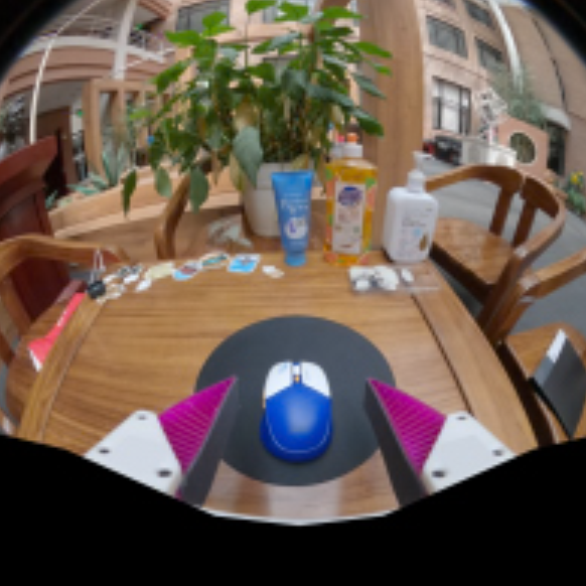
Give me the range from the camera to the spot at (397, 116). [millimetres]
1135 millimetres
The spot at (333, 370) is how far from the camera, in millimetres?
278 millimetres
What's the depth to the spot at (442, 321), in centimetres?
33 centimetres
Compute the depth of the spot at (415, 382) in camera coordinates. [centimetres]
26 centimetres
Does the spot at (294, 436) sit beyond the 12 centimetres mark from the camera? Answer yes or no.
yes
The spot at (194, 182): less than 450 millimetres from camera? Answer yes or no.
no
